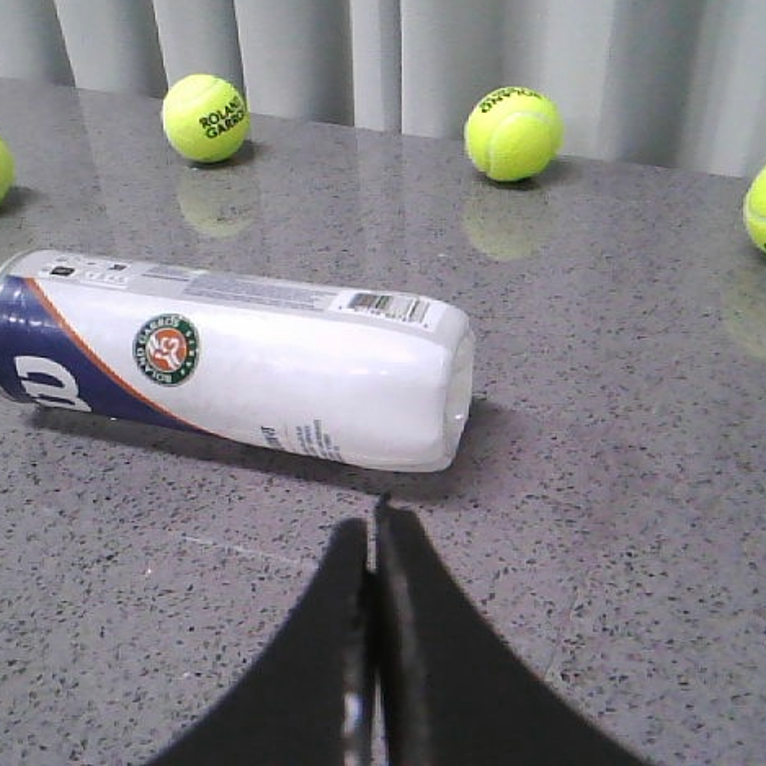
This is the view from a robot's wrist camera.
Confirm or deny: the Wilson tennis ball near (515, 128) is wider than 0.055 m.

Yes

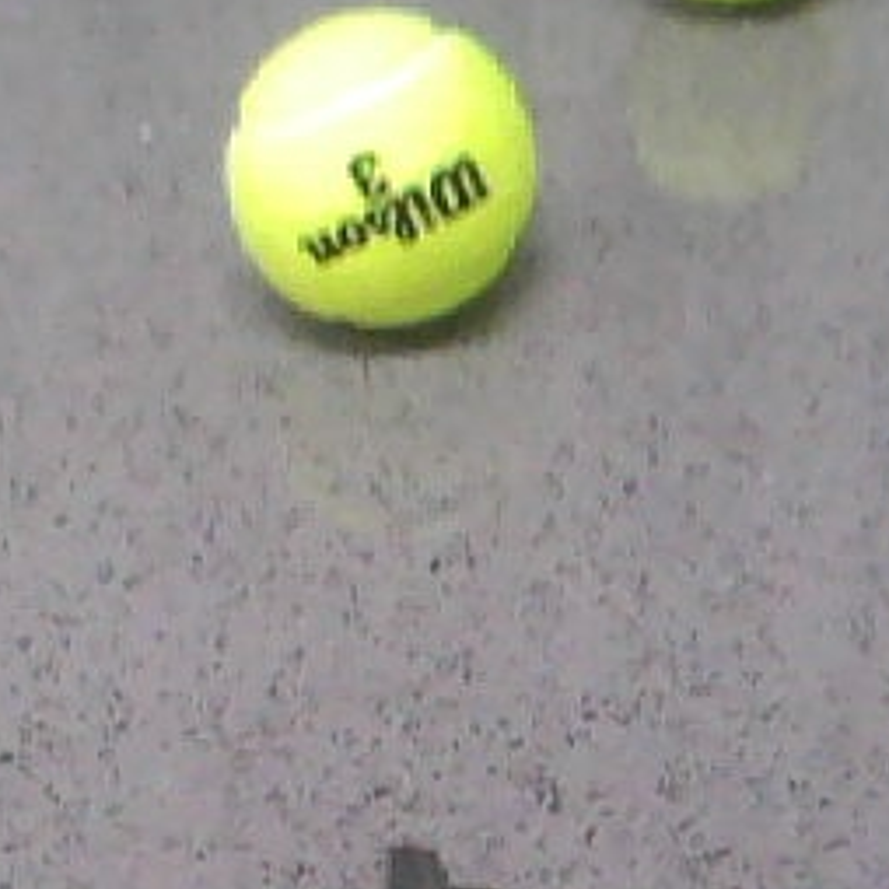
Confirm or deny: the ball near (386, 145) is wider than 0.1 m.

No

